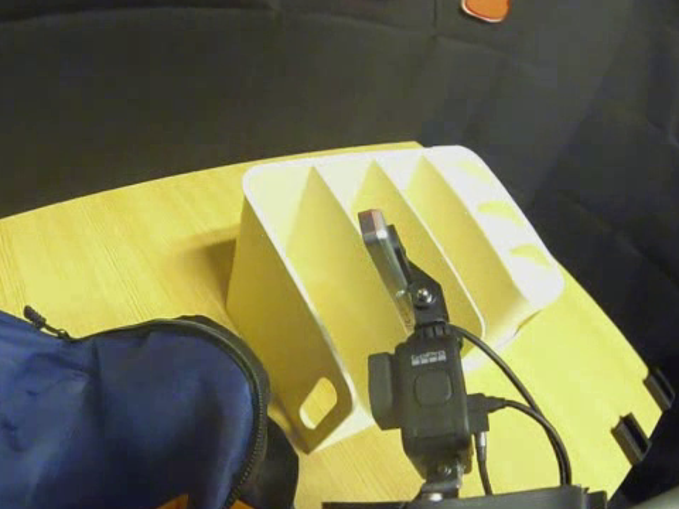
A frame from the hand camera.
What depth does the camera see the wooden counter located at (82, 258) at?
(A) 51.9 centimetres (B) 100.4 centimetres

A

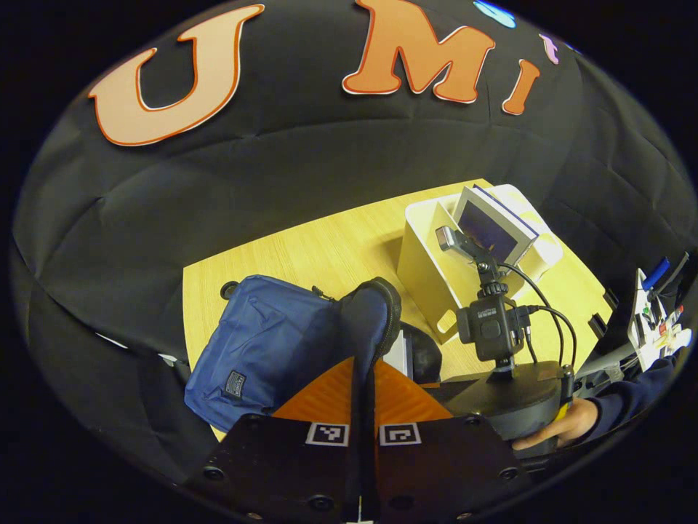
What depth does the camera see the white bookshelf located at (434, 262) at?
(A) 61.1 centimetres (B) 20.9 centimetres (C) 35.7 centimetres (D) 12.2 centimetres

C

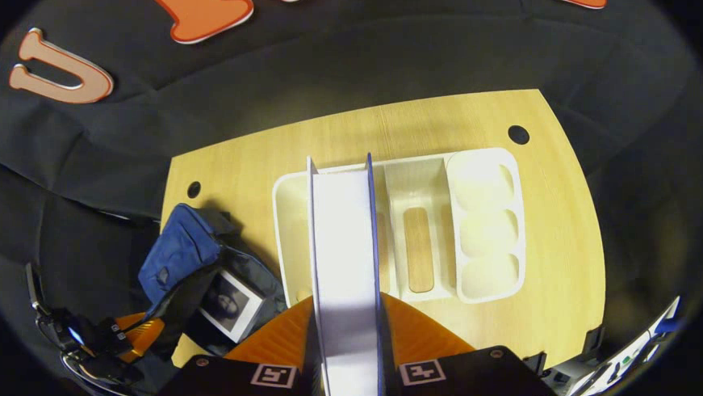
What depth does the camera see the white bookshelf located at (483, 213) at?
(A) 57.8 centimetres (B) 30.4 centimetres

B

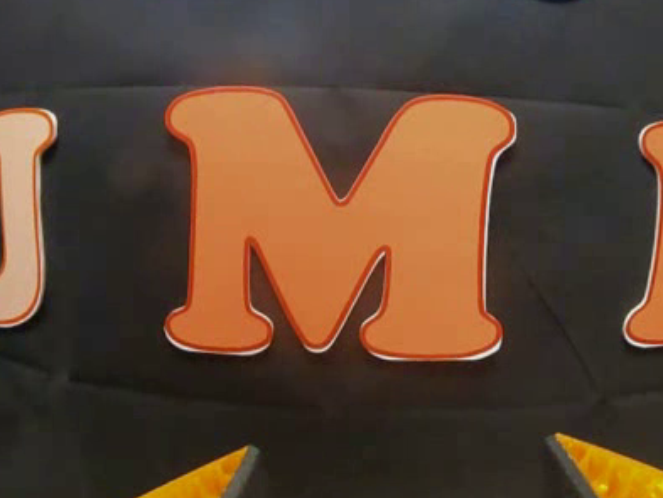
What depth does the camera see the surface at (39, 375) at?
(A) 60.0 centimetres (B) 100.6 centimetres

A

